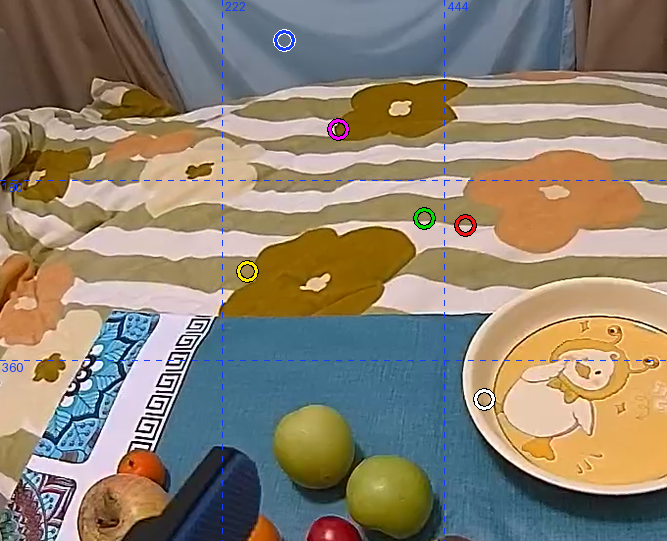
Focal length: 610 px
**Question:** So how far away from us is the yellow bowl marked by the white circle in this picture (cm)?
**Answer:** Approximately 40.1 cm

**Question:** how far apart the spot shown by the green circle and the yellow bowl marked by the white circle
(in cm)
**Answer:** Approximately 57.5 cm

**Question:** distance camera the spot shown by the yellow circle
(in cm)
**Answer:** Approximately 95.9 cm

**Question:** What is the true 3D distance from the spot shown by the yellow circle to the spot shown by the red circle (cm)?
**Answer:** Approximately 35.2 cm

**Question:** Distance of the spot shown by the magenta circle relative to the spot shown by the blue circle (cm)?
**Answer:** Approximately 56.2 cm

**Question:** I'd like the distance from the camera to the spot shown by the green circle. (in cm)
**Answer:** Approximately 94.7 cm

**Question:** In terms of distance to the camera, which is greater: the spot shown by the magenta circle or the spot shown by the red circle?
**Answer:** The spot shown by the magenta circle

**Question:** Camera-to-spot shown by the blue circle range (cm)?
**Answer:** Approximately 167.6 cm

